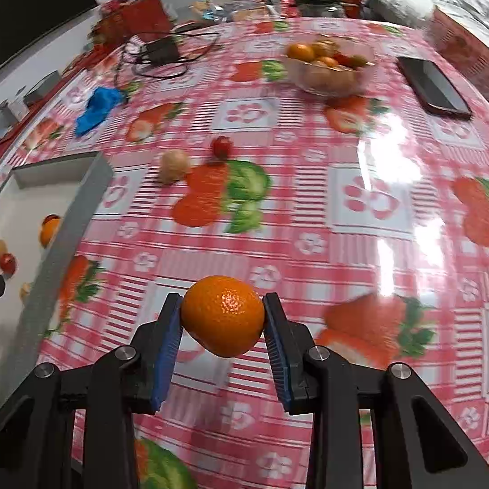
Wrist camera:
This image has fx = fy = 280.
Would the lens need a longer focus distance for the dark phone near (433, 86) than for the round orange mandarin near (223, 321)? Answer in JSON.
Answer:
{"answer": "yes"}
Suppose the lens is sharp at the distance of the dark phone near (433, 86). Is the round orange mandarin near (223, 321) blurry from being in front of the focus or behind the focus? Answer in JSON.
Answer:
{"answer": "in front of the focus"}
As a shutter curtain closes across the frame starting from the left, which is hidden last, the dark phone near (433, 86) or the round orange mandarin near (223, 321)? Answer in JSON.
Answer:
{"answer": "the dark phone"}
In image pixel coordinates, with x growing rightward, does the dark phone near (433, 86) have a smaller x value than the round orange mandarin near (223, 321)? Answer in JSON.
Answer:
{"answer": "no"}
